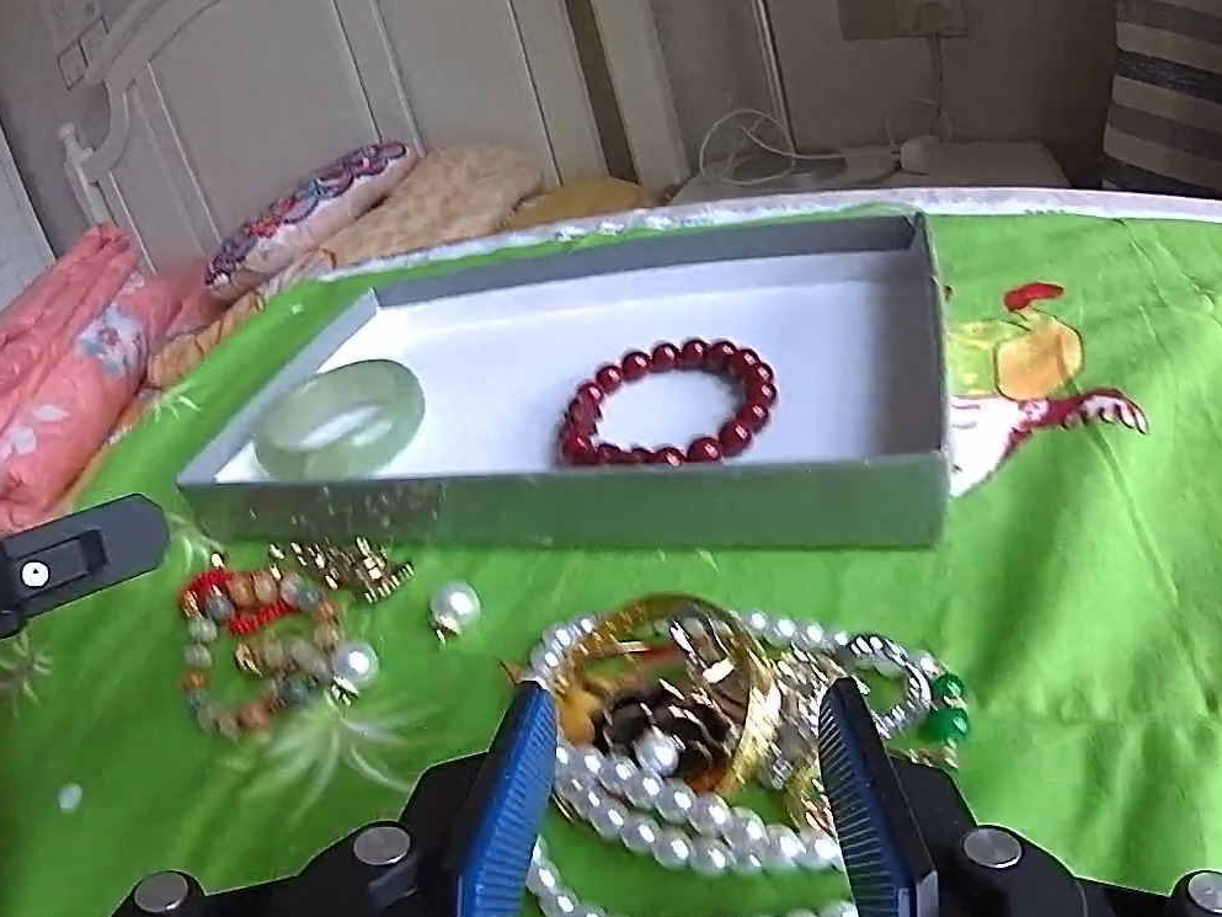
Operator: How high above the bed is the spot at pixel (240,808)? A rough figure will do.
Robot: 0cm.
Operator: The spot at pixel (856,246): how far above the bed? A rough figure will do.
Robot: 2cm.
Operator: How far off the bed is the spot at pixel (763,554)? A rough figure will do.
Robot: 0cm.
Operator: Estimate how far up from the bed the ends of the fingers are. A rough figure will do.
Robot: 4cm.
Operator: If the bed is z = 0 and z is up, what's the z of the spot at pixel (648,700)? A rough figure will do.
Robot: 2cm.
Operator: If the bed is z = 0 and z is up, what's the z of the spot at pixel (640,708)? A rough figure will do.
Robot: 2cm.
